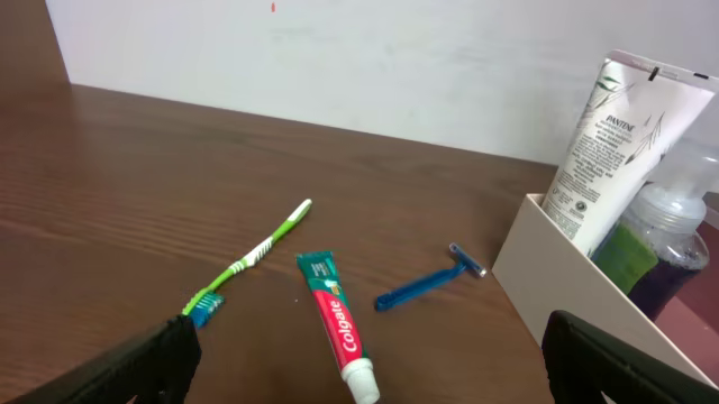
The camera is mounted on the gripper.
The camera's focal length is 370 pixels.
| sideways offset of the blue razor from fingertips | 6 centimetres to the right |
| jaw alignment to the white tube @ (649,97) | 19 centimetres to the right, then 3 centimetres up |
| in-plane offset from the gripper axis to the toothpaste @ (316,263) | 4 centimetres to the left, then 12 centimetres down |
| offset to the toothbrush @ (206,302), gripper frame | 12 centimetres to the left, then 12 centimetres down, then 14 centimetres forward |
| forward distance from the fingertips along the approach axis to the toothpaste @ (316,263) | 20 centimetres |
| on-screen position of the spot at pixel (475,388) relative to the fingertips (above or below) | below |
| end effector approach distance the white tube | 17 centimetres |
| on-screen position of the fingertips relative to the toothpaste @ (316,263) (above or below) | below |
